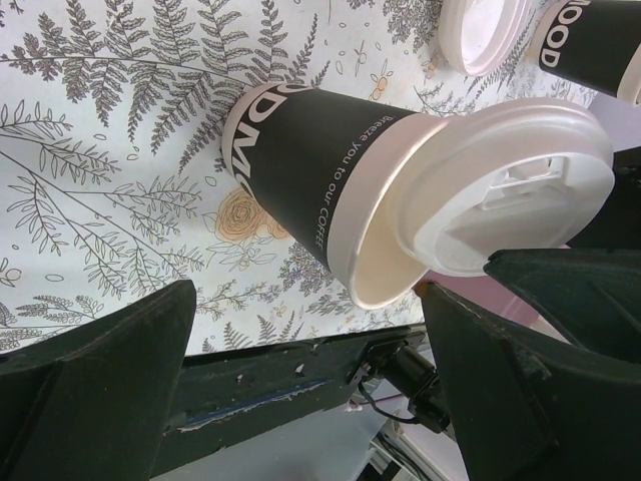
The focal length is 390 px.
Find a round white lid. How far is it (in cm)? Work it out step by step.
Pixel: (515, 175)
Opposite edges: (391, 225), (610, 145)
Span in the image = √((610 − 391)² + (225 − 145)²) = 233 px
Physical span ≈ 8.2 cm
Depth = focal length × physical span / span in the image = 390 × 8.2 / 233 = 13.7 cm
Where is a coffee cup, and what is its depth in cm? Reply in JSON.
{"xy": [395, 194], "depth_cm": 14.4}
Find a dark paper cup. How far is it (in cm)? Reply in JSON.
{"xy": [586, 42], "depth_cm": 36.4}
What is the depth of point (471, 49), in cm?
30.5
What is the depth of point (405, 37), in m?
0.267
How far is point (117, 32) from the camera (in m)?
0.152
